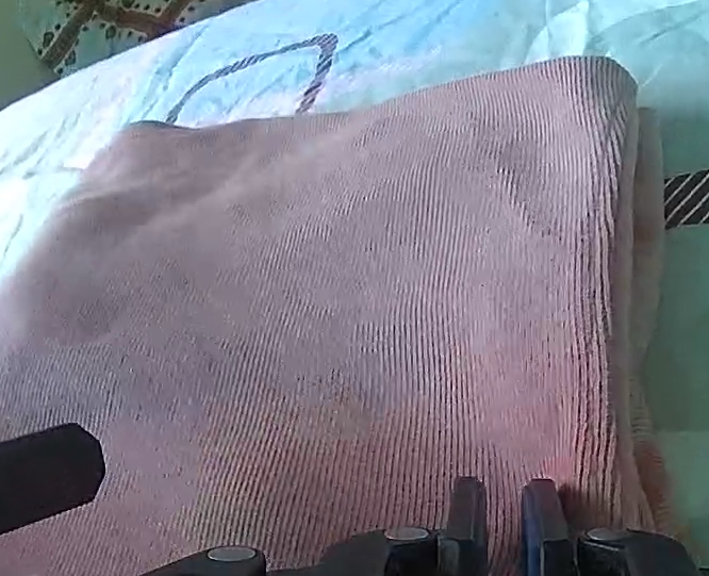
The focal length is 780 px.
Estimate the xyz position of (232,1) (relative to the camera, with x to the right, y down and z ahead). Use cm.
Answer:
(-19.3, -42.4, 113.0)

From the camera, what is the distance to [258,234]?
0.250 m

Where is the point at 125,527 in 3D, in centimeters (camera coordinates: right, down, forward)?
(-5.3, 5.3, 17.0)

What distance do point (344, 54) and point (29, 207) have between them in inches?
8.26

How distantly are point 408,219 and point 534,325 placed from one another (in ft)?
0.208

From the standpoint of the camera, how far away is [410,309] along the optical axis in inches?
7.93

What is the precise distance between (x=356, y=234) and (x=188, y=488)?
8.9cm

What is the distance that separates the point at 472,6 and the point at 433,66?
52 mm

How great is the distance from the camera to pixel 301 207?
0.253m

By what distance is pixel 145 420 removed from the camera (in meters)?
0.207

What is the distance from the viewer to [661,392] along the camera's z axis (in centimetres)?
18.6

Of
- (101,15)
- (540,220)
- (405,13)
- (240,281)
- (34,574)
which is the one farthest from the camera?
(101,15)

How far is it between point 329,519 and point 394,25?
0.307 m

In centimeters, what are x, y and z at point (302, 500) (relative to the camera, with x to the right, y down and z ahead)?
(-1.2, 4.5, 16.7)

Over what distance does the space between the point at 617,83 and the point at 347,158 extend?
0.092m

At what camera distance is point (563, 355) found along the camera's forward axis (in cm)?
16.4

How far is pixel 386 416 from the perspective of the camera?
7.17 inches

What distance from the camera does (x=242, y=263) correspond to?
241 mm

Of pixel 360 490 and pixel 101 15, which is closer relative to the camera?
pixel 360 490

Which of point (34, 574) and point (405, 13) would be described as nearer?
point (34, 574)

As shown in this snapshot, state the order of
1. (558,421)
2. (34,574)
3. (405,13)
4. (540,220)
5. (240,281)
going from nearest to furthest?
(558,421) < (34,574) < (540,220) < (240,281) < (405,13)

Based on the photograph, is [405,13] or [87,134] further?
[87,134]

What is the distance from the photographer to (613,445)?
0.432ft
